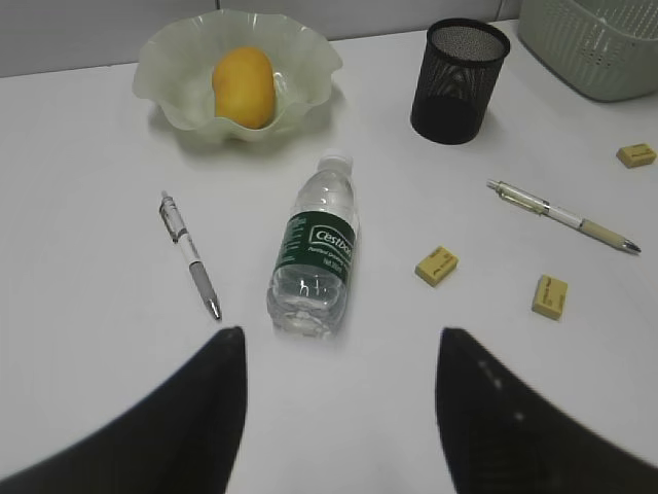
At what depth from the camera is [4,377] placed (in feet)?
1.174

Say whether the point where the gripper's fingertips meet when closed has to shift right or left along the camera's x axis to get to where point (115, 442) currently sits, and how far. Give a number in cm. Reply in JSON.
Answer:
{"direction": "left", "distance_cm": 3.3}

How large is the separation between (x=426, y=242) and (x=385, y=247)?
38 millimetres

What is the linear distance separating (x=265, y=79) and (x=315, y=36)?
0.294 feet

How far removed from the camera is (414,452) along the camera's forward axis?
0.336m

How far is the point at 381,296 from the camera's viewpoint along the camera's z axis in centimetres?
41.4

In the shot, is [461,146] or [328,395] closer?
[328,395]

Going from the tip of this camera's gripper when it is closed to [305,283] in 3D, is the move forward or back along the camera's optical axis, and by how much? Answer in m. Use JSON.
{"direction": "forward", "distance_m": 0.240}

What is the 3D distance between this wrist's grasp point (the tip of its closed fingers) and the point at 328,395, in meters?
0.253

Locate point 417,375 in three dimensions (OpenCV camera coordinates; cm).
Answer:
(6.5, 10.8, 37.1)

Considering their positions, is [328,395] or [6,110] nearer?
[328,395]

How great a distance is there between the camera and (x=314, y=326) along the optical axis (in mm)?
379

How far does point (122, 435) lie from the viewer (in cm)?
7.5

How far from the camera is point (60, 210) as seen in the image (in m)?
0.459

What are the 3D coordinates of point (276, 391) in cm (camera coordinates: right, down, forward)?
(-3.8, 11.6, 35.9)

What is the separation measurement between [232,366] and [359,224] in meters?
0.362

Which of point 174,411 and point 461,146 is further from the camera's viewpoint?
point 461,146

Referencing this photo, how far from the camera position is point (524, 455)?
0.231ft

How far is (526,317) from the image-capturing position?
1.335 feet

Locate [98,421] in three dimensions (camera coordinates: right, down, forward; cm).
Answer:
(-15.4, 12.9, 34.0)

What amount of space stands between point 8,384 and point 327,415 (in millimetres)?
222

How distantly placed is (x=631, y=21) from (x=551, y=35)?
0.485 feet

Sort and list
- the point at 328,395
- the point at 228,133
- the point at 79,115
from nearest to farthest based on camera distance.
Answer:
the point at 328,395, the point at 228,133, the point at 79,115

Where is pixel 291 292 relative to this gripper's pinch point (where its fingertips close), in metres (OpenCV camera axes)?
(-0.030, 0.011, 0.240)

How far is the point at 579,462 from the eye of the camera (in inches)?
2.66

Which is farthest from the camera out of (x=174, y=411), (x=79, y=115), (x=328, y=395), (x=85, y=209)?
(x=79, y=115)

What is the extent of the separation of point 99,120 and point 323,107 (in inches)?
9.51
